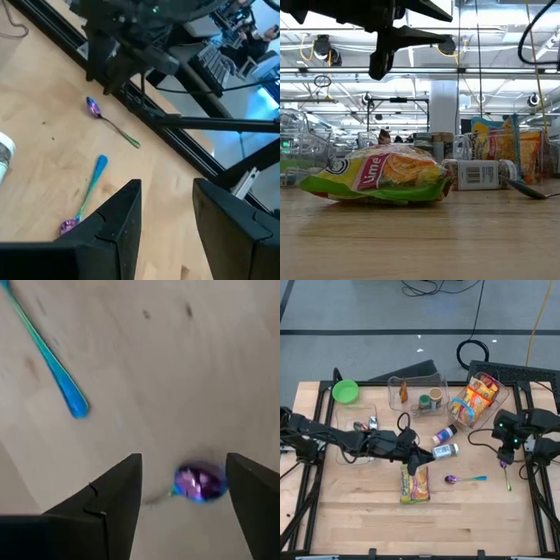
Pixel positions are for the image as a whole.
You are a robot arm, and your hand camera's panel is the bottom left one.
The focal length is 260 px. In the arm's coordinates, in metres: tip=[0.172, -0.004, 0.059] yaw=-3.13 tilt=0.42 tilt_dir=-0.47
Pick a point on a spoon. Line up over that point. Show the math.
Spoon: pixel (198, 482)
Where the gripper would land: (209, 433)
Error right in the picture ≈ -0.004 m
Error up in the picture ≈ -0.031 m
Picture right, in the arm's axes = (cos(yaw), sin(yaw)) = (cos(-3.13), sin(-3.13)) = (-1.000, -0.012)
Picture up, in the arm's axes = (-sin(yaw), cos(yaw)) = (0.012, -1.000)
Move = error right × picture right + error up × picture up = -0.004 × (-1.000, -0.012) + (-0.031) × (0.012, -1.000) = (0.004, 0.031) m
Goal = tip + move = (0.172, -0.004) + (0.004, 0.031) = (0.176, 0.027) m
Length of the move = √(0.004² + 0.031²) = 0.031 m
Already lined up (within 0.02 m)? 0.031 ≥ 0.02, so no
